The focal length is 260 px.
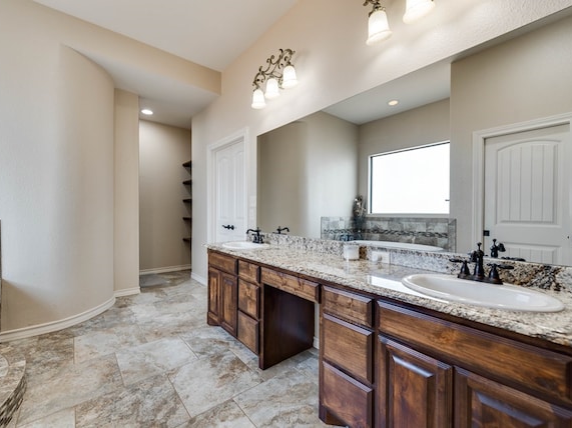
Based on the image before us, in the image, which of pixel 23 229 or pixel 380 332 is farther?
pixel 23 229

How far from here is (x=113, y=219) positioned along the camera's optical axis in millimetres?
3327

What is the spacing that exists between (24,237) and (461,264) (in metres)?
3.42

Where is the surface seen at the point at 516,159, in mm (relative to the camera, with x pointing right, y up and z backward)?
(1060, 252, -1266)

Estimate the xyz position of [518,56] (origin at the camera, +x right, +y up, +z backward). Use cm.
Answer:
(107, 73, -127)

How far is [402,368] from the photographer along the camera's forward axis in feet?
3.63

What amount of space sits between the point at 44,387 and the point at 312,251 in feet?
6.77

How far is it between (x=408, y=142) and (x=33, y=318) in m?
3.51

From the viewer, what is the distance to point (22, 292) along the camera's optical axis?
7.52 ft

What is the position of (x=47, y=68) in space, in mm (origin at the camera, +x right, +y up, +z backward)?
(-2275, 1390, -2391)

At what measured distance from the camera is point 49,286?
2435mm

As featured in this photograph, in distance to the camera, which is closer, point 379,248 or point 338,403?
point 338,403

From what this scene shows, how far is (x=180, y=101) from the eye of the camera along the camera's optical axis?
375cm

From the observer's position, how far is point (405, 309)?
1.10 metres

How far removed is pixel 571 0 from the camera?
3.75 feet

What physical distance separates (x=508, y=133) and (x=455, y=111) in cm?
29

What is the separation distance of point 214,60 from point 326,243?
278 centimetres

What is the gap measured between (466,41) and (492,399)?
1.61m

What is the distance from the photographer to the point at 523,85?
124 centimetres

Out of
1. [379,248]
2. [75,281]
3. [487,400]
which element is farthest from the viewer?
[75,281]

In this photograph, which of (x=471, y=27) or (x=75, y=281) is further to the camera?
(x=75, y=281)

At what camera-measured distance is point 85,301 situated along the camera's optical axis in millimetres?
2720

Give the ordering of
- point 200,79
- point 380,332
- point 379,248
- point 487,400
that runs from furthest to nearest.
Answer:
point 200,79 → point 379,248 → point 380,332 → point 487,400
